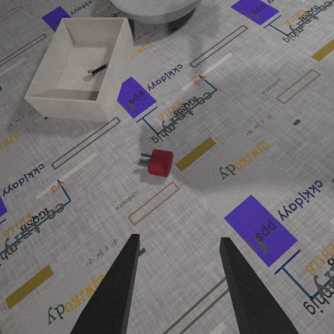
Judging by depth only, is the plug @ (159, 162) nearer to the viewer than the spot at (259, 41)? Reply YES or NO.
YES
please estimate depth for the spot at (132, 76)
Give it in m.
It's roughly 0.357 metres from the lens.
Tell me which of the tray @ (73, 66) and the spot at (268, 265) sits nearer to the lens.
The spot at (268, 265) is closest.
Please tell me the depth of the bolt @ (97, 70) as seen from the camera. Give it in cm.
That's 35.8 centimetres.
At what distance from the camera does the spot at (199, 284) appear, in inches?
Roughly 9.5 inches.
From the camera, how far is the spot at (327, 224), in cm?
It's 24.5 centimetres away.
